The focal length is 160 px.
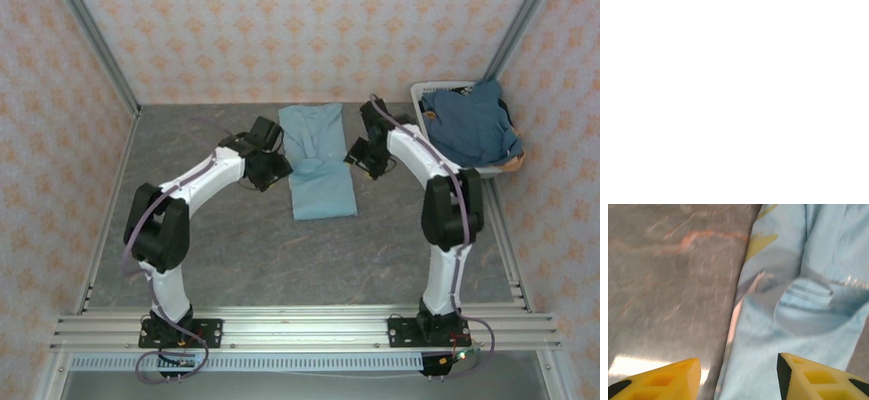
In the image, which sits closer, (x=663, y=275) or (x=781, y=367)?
(x=781, y=367)

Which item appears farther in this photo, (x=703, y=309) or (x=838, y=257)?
(x=838, y=257)

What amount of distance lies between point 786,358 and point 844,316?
0.599 ft

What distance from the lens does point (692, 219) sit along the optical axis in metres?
0.143

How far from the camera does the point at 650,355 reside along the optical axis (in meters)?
0.156

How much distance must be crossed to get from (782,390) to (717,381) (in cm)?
13.4

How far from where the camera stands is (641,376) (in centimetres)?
6.8

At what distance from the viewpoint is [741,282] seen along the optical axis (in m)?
0.172

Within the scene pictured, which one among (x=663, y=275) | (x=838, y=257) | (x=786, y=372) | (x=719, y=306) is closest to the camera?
(x=786, y=372)

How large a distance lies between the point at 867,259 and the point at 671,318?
0.282 metres

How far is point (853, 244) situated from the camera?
22.1 centimetres

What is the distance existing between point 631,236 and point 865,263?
0.983ft

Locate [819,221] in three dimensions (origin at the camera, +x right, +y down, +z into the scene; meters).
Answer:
(0.092, -0.089, 0.176)

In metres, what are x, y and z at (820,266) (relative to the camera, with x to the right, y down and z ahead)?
(0.106, -0.045, 0.200)

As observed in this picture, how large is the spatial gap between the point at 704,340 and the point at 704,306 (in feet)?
0.125

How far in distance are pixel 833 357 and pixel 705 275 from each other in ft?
0.678

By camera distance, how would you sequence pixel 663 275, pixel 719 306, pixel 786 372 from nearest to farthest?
pixel 786 372 < pixel 663 275 < pixel 719 306

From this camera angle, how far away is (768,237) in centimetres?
17.2

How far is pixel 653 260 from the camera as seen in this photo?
5.50 inches

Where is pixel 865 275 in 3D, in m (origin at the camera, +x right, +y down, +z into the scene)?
(0.198, -0.041, 0.243)

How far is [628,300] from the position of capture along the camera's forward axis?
0.139m

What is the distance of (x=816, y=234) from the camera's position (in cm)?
18.1

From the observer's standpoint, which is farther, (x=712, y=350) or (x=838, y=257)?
(x=838, y=257)
